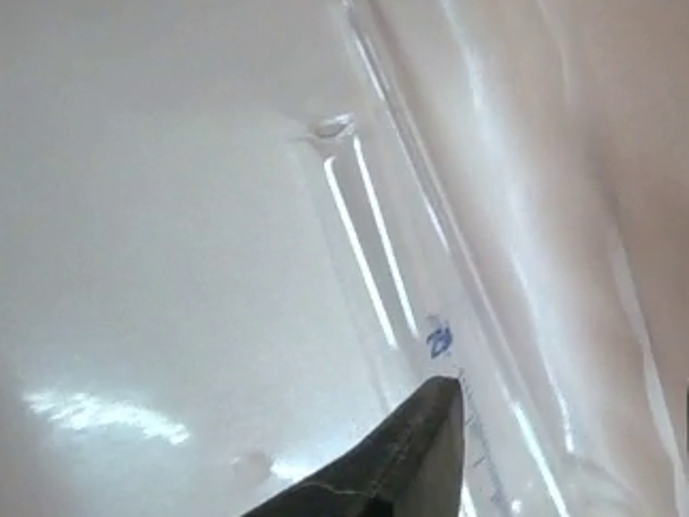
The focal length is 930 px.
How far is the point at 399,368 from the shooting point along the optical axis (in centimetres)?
22.1

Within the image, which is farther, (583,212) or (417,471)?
(583,212)

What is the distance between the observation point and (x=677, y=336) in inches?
7.59

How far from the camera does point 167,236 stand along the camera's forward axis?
0.688ft

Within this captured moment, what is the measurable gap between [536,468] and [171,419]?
8.7 centimetres

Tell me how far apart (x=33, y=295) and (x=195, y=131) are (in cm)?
4.8

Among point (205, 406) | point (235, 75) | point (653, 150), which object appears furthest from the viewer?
point (205, 406)

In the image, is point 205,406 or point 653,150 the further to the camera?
point 205,406

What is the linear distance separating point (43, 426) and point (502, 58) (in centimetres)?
12.7

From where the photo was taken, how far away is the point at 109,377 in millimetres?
218

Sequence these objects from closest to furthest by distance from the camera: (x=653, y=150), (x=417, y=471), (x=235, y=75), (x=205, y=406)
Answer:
(x=417, y=471) → (x=653, y=150) → (x=235, y=75) → (x=205, y=406)

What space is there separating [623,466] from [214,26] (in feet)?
0.457

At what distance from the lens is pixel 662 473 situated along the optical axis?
8.69 inches

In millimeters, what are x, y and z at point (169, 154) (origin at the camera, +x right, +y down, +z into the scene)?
(-34, -21, 204)

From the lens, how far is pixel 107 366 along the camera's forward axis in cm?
21.7

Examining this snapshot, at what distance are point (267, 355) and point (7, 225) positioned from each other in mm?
57

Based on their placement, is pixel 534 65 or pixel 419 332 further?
pixel 419 332

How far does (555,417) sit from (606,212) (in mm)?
56

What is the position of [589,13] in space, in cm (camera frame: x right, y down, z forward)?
(4.9, -4.9, 18.2)

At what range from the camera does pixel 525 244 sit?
0.212 metres

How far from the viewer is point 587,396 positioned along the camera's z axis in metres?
0.222

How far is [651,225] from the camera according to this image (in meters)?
0.190

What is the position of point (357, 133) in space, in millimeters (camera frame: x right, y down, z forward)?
(4, -26, 204)
